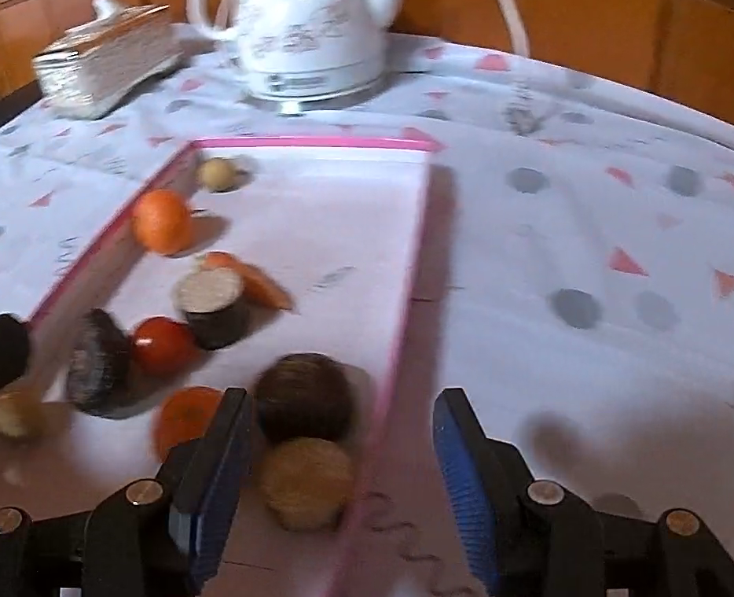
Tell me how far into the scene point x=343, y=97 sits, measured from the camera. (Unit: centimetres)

43.4 cm

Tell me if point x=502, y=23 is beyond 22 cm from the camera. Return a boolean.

True

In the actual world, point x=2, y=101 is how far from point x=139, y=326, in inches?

30.3 in

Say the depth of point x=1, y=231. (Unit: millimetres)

331 mm

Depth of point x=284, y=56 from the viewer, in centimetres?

39.4 cm

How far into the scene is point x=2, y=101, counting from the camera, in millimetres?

628 mm

